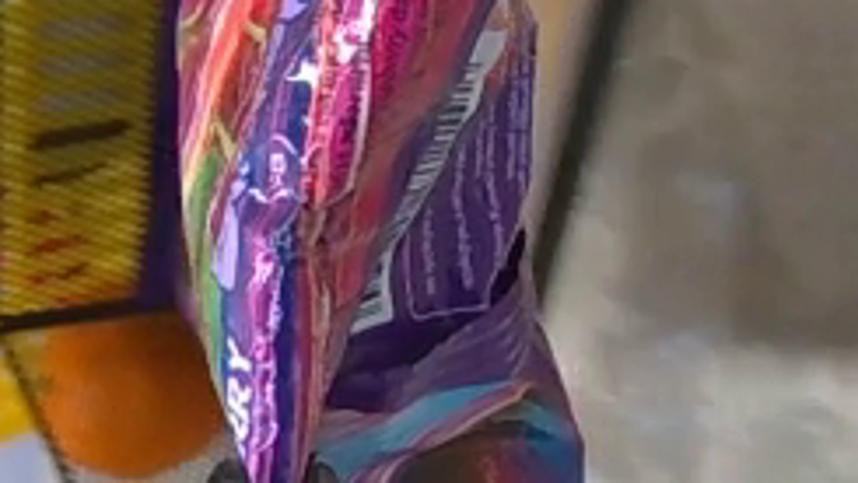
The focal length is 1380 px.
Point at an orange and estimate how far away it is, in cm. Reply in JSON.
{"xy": [131, 407], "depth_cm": 49.5}
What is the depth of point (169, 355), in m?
0.50
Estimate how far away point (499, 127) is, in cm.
15.7
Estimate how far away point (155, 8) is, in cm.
50.4
